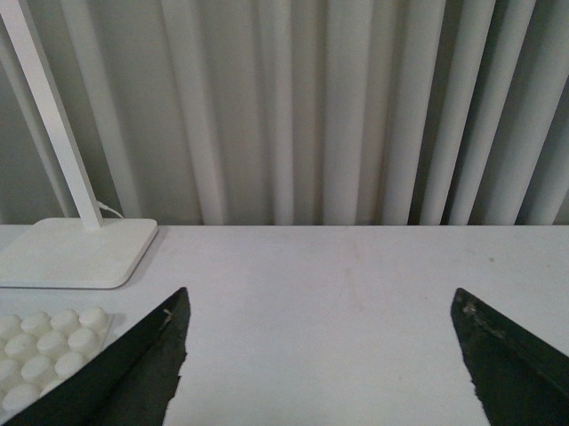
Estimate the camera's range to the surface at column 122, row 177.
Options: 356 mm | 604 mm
604 mm
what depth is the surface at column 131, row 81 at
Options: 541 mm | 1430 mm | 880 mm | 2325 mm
541 mm
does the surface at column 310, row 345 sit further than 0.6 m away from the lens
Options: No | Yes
No
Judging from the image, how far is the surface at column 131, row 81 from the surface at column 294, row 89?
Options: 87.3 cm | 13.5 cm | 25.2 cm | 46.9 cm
25.2 cm
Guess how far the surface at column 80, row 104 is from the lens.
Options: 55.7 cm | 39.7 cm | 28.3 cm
55.7 cm
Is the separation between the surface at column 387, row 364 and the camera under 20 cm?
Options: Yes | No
No
